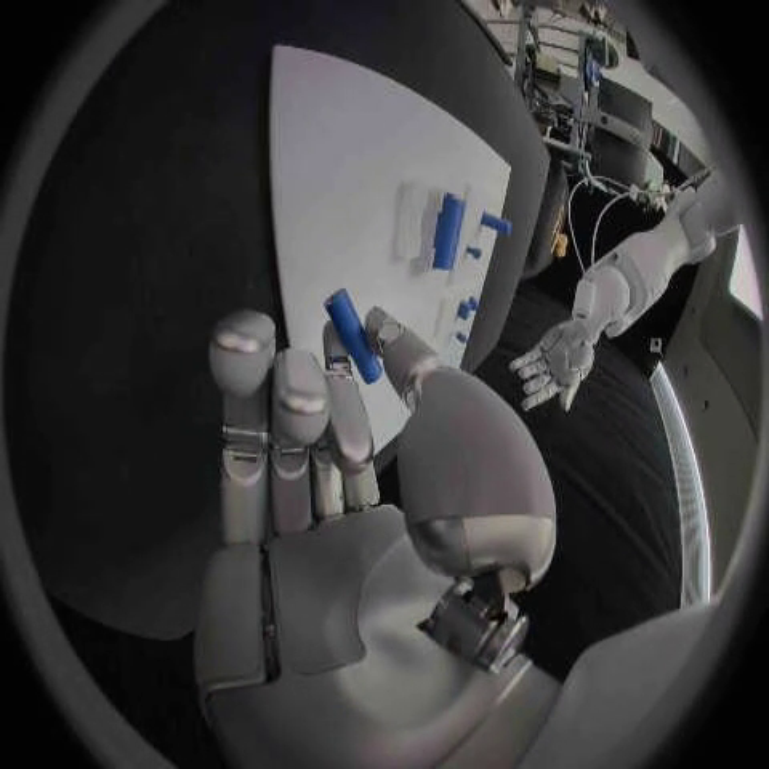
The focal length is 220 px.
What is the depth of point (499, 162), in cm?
22.9
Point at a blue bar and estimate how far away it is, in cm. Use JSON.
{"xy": [487, 220], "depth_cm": 24.6}
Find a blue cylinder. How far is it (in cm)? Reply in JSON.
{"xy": [449, 220], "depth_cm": 17.6}
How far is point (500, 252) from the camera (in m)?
0.393
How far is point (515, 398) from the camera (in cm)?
109.3
